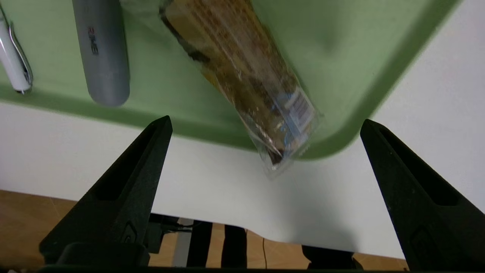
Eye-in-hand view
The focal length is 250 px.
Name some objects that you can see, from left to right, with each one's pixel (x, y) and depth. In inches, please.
- gray cylindrical case: [99, 23], 4.8 in
- plastic snack package: [230, 47], 4.4 in
- green tray: [347, 55], 5.8 in

